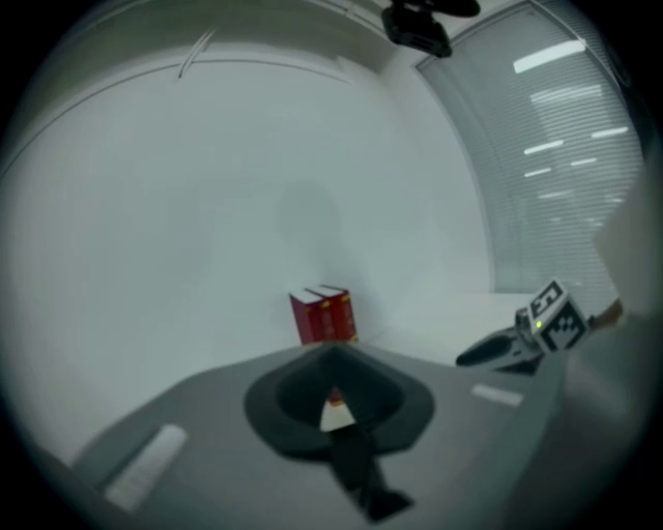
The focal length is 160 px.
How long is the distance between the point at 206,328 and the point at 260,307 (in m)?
0.16

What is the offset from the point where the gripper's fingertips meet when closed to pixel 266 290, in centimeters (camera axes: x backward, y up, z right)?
(-30.1, -1.7, -19.0)

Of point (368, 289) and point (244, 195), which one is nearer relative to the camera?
point (244, 195)

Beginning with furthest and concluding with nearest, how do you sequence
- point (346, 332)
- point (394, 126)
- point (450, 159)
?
point (394, 126)
point (450, 159)
point (346, 332)

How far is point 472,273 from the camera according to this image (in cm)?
71.3

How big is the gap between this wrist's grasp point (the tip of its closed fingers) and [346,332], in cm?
23.4

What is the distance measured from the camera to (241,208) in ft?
1.26

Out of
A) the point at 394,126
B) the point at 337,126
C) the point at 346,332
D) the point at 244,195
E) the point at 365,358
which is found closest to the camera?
the point at 365,358

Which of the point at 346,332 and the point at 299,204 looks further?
the point at 299,204

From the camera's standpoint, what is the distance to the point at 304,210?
1.540 feet

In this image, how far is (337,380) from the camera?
0.09m

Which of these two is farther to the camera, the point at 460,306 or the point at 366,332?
the point at 460,306

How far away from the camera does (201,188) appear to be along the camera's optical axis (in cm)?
33.0

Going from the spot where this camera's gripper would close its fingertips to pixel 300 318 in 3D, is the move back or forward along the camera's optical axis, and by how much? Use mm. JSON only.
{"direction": "forward", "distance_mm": 249}

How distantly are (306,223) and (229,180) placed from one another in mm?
261

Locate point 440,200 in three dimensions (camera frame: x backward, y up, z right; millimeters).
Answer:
(-799, 393, 655)

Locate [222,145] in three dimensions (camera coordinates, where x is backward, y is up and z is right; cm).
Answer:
(-34.9, 36.7, -33.8)

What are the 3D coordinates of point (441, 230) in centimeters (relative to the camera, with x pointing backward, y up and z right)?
(-83.7, 21.3, 67.0)

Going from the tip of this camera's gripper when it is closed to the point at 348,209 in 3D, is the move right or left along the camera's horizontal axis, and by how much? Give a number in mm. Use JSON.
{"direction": "right", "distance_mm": 50}

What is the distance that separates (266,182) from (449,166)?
0.98 metres

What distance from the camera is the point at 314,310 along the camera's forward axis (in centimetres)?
29.7

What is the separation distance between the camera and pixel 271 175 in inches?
16.67

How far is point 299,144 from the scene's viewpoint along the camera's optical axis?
0.47m

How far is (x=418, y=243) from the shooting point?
73.6cm

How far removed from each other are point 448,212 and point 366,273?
69.0cm

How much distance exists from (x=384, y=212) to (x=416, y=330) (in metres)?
0.50

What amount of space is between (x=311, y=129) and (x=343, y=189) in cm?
27.8
